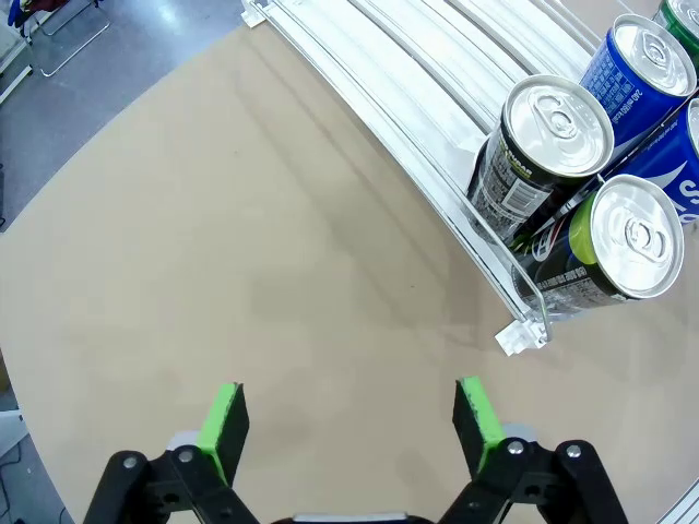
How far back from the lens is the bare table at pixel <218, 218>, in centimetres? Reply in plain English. The depth of the bare table at pixel <218, 218> is 28.9 centimetres.
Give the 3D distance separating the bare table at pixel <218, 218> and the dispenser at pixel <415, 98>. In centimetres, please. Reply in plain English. The distance separating the bare table at pixel <218, 218> and the dispenser at pixel <415, 98> is roughly 17.7 centimetres.
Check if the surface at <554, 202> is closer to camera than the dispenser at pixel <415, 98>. Yes.
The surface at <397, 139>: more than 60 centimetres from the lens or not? No.
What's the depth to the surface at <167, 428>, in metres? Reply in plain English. The surface at <167, 428> is at a depth of 0.264 metres.
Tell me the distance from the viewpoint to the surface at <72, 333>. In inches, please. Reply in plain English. The distance between the lens and the surface at <72, 333> is 11.4 inches.
